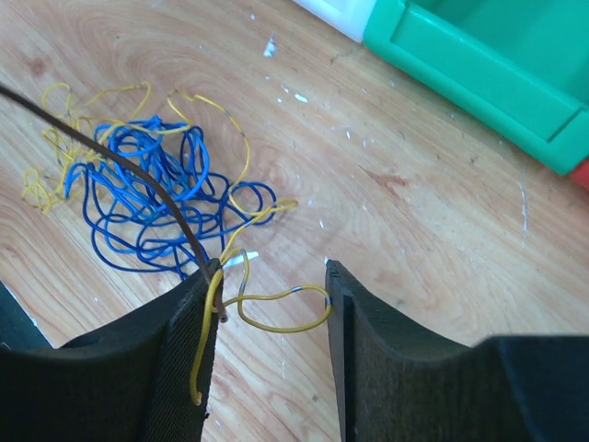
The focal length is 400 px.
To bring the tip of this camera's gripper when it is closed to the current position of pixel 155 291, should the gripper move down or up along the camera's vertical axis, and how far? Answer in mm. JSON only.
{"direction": "down", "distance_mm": 23}

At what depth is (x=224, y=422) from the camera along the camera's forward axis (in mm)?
208

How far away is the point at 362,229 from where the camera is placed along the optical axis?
21.8 cm

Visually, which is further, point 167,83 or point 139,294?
point 167,83

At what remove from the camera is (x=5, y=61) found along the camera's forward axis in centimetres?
29.0

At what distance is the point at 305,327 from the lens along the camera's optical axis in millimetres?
211

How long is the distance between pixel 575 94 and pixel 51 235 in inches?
12.56

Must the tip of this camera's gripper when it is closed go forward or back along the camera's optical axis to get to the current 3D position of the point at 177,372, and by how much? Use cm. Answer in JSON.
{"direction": "back", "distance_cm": 5.8}

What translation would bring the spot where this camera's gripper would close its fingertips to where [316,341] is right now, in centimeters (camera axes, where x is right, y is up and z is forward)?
(1.9, -4.5, 6.0)

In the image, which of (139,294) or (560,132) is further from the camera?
(139,294)

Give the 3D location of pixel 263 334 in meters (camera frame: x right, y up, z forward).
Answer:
(-0.017, -0.062, 0.215)

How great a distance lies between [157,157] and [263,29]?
11.2cm

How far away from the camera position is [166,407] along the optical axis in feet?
0.28

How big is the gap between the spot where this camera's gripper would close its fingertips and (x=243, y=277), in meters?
0.08

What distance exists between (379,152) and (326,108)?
0.140 feet

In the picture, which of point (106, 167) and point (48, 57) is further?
point (48, 57)

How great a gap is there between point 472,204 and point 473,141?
1.43 inches

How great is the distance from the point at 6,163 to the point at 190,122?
136 millimetres

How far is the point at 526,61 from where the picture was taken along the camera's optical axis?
22.0 centimetres

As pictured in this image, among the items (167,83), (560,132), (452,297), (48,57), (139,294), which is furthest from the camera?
(48,57)

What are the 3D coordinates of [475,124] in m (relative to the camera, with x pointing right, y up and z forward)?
(0.101, 0.053, 0.220)

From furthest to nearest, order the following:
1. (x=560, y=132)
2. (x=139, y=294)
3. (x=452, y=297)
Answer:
(x=139, y=294)
(x=452, y=297)
(x=560, y=132)

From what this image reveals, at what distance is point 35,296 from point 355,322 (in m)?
0.23

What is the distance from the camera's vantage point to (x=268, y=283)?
0.22 metres

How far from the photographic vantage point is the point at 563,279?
0.20 metres

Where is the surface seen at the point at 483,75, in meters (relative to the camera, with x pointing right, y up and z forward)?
(0.088, 0.067, 0.183)

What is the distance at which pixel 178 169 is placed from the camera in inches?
9.22
